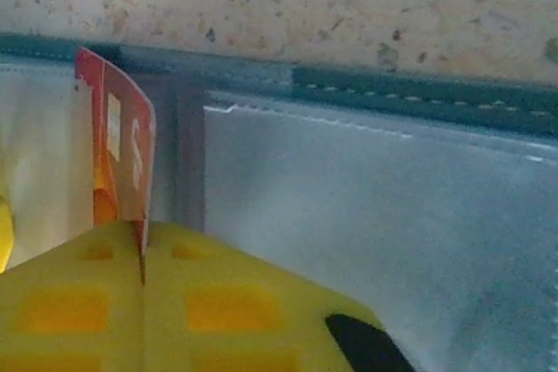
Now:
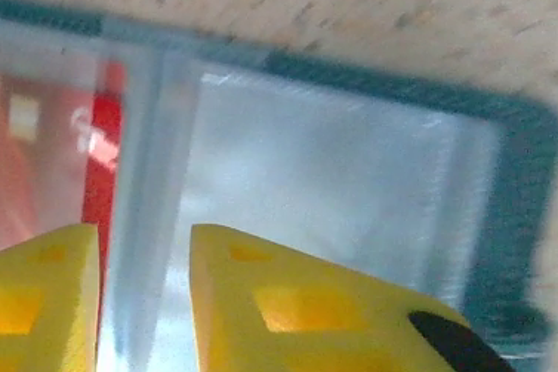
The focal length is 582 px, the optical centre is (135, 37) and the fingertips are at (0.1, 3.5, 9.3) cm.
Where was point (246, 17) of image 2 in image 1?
[316, 49]
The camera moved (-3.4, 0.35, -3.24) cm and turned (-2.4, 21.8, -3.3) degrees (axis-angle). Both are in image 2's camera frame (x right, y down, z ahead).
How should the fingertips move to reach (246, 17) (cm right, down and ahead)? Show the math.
Match in image 1: (316, 49)
Lens distortion: small
Corrected for the turn = (316, 49) rotated by (2.4, -21.8, 3.3) degrees = (89, 28)
Disparity in x = 89 - 246 = -157 px
Pixels from centre = 89 - 135 = -46 px
Depth = (focal length · move right - pixels from centre · move ahead) / disparity = (582 · (-3.4) - (-46) · (-3.24)) / (-157) = (-1978.8 - 149.04) / (-157) = -2127.84 / (-157) = 13.6 cm
Right of the camera = (x - centre x) · depth / focal length = (246 - 135) · 13.6 / 582 = 2.6 cm
Down from the camera = (y - centre y) · depth / focal length = (17 - 37) · 13.6 / 582 = -0.5 cm
Offset = (right, down, depth) - fingertips = (2.6, -0.5, 13.6) - (0.1, 3.5, 9.3) = (2.5, -4.0, 4.3) cm
Between the fingers? no
